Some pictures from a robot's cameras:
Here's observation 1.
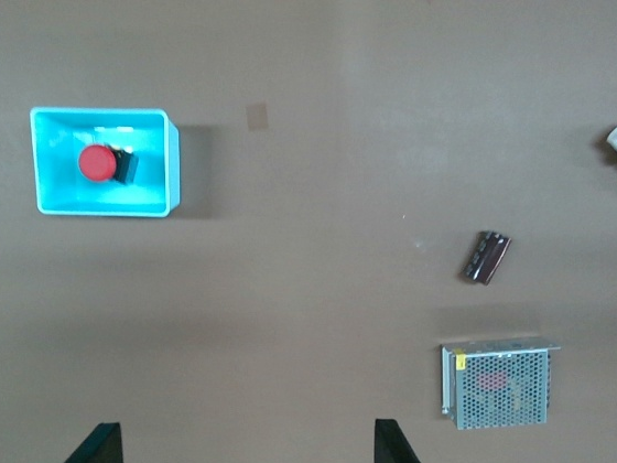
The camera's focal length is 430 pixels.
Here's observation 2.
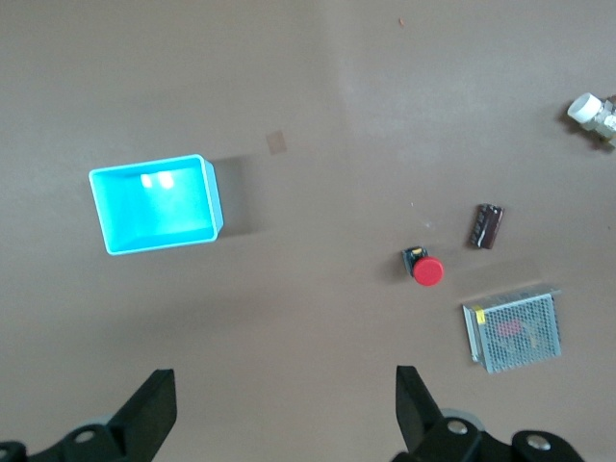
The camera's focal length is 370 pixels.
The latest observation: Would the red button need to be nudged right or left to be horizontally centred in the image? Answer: left
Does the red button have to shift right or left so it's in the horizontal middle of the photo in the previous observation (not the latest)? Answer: right
